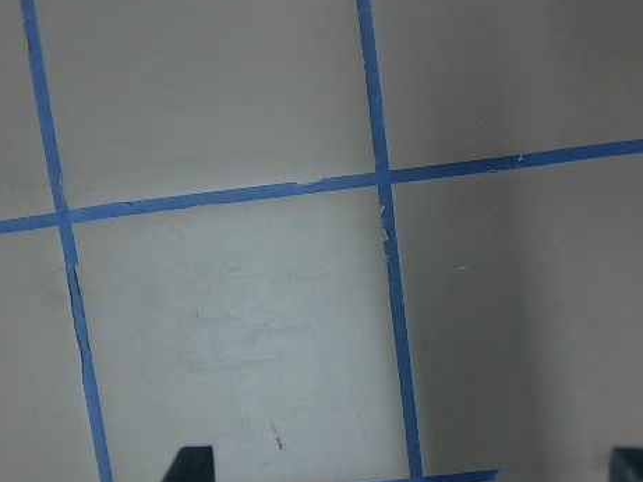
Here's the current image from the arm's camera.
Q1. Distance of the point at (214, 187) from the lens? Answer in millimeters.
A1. 488 millimeters

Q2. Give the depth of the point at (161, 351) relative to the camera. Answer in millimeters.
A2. 507 millimeters

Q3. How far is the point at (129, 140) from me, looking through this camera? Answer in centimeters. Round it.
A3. 49 centimeters

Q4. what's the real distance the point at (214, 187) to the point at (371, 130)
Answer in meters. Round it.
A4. 0.13 meters

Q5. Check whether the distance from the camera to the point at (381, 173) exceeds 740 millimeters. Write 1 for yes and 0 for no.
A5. 0

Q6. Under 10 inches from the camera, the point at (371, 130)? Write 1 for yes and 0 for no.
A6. 0

